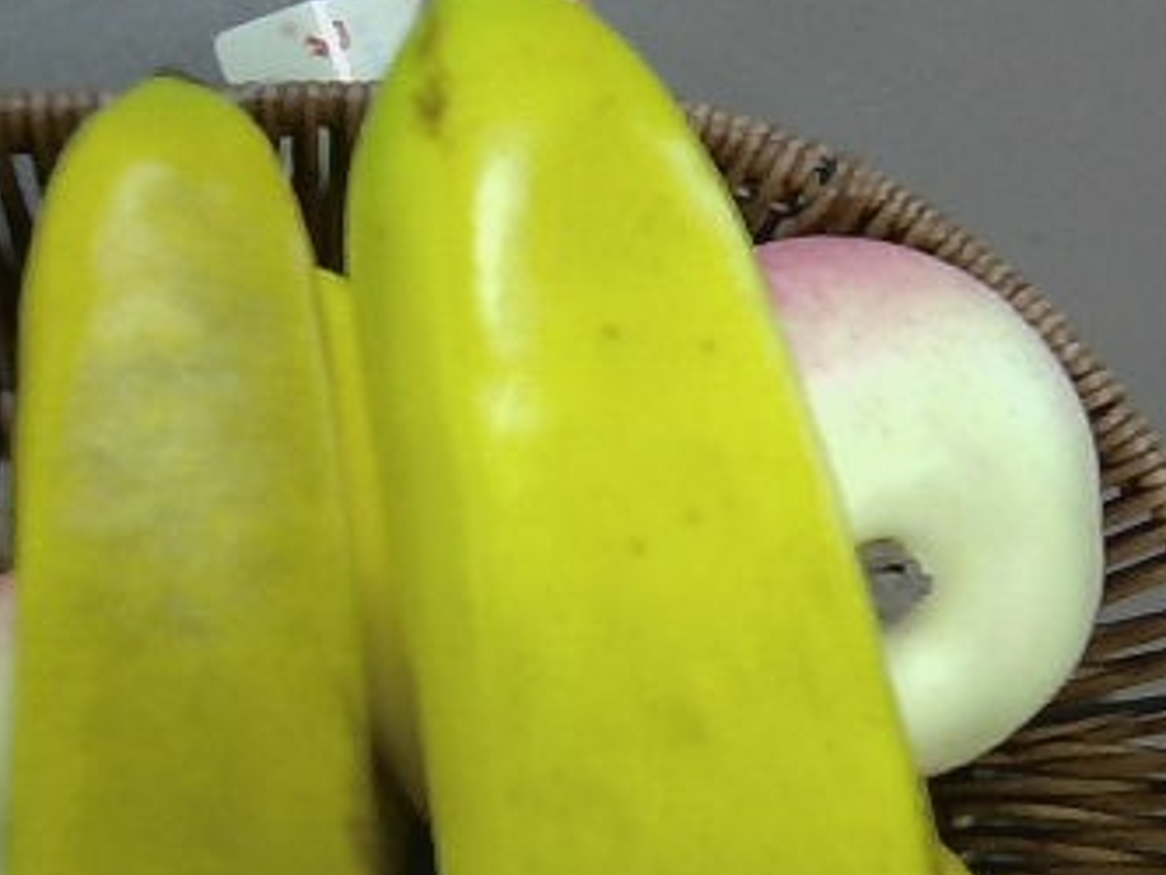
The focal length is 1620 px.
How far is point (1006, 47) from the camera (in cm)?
32.6
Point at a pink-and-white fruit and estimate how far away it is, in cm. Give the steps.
Pixel: (950, 421)
Opposite edges: (894, 246), (1038, 708)
Apparent size = √((1038 - 894)² + (708 - 246)²) = 484 px
Real size ≈ 6.8 cm
Depth = focal length · real size / apparent size = 1620 · 6.8 / 484 = 22.8 cm
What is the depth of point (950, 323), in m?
0.219
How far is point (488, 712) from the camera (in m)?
0.124
